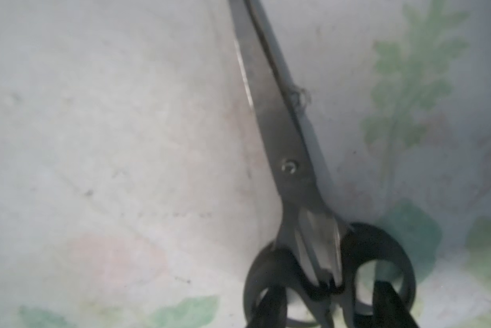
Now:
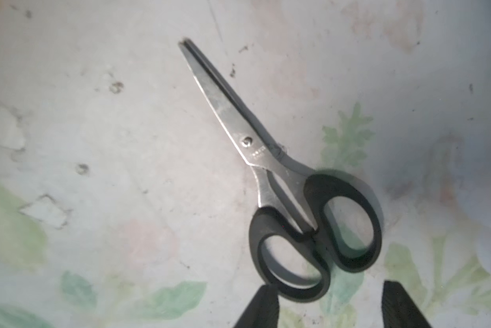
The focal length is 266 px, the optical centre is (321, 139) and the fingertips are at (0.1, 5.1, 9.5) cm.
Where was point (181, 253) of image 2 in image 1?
[173, 266]
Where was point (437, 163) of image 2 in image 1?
out of view
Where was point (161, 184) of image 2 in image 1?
[109, 179]
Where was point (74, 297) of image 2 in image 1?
out of view
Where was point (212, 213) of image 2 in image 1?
[204, 210]
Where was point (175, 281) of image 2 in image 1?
[176, 298]
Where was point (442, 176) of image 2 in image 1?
out of view
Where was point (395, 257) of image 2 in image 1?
[481, 235]
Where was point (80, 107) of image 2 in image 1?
out of view
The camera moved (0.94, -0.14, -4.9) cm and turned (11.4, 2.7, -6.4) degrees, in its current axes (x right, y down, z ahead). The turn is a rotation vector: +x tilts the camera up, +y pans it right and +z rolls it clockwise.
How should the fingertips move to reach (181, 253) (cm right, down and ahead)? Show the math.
In image 1: (173, 266)
Lens distortion: small
With the camera's turn undone = (173, 266) rotated by (-11.4, -2.7, 6.4) degrees = (118, 322)
Parallax in y = 322 - 253 = 69 px
Pixels from centre = 322 - 139 = 183 px
Depth = (focal length * move down - pixels from centre * move ahead) / parallax = (266 * (-0.14) - 183 * (-4.9)) / 69 = (-37.24 - (-896.7)) / 69 = 859.46 / 69 = 12.5 cm
Right of the camera ~ -6.6 cm
Down from the camera ~ 5.0 cm
From the fingertips = (right, down, depth) - fingertips = (-6.6, 5.0, 12.5) - (0.1, 5.1, 9.5) = (-6.7, -0.1, 3.0) cm
If I closed now, would that point be between the fingertips? no
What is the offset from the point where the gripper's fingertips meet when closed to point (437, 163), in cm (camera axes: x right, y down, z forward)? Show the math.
In image 1: out of view, so can't triangulate
Depth by eye ~ 12.2 cm
Right of the camera = (x - centre x) * depth / focal length = (437 - 321) * 12.2 / 266 = 5.3 cm
Down from the camera = (y - centre y) * depth / focal length = (163 - 139) * 12.2 / 266 = 1.1 cm
From the fingertips = (right, down, depth) - fingertips = (5.3, 1.1, 12.2) - (0.1, 5.1, 9.5) = (5.2, -4.0, 2.7) cm
If I closed now, would that point be between the fingertips? no
